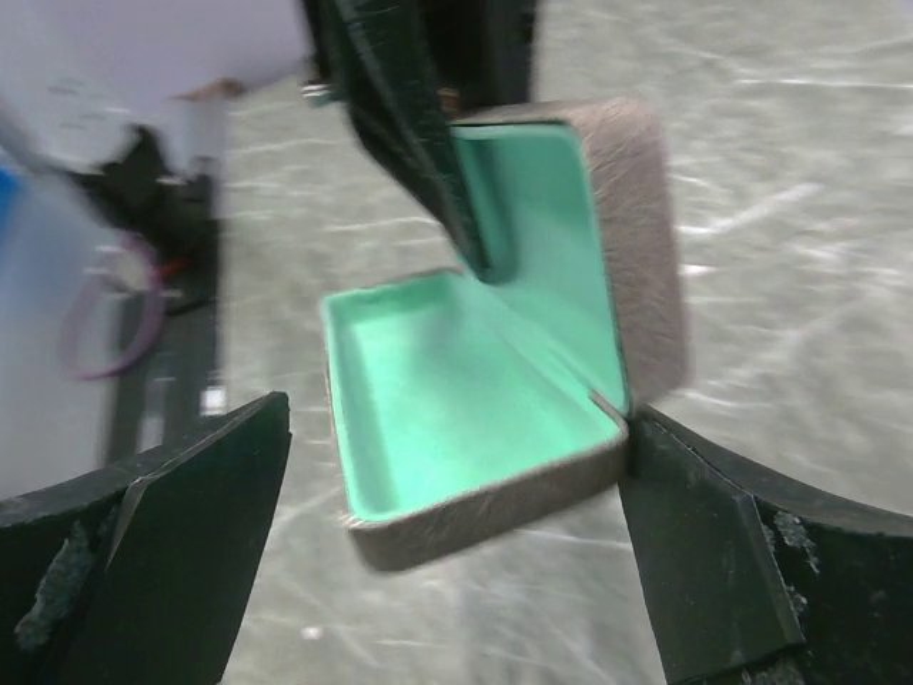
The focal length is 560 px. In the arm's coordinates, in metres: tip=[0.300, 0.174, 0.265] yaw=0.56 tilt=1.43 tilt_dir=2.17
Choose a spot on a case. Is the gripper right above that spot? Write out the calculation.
Case: pixel (482, 396)
Where the gripper would land: (461, 431)
Error right in the image: about 0.004 m
Error up in the image: about 0.015 m
Image right, in the arm's axes = (cos(yaw), sin(yaw)) = (cos(0.56), sin(0.56)) = (0.847, 0.531)
Image up, in the arm's axes = (-sin(yaw), cos(yaw)) = (-0.531, 0.847)
Move = error right * image right + error up * image up = 0.004 * (0.847, 0.531) + 0.015 * (-0.531, 0.847) = (-0.005, 0.015) m
Goal = tip + move = (0.300, 0.174) + (-0.005, 0.015) = (0.295, 0.189) m
Distance to move = sqrt((-0.005)^2 + 0.015^2) = 0.016 m
Lined up (within 0.02 m)? 0.016 < 0.02, so yes
